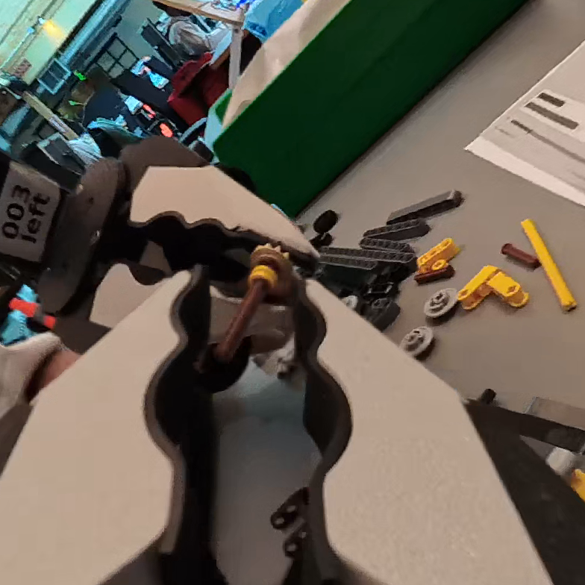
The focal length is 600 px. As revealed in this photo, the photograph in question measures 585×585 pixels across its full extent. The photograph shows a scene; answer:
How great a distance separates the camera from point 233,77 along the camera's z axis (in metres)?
1.472

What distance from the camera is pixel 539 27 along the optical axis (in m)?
0.467

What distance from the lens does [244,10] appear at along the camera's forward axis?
1.342 meters

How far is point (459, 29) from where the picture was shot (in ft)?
1.696

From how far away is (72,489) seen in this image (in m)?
0.076

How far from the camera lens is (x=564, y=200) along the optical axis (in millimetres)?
297

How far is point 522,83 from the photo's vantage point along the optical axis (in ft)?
1.375

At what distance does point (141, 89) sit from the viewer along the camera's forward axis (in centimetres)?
337.9
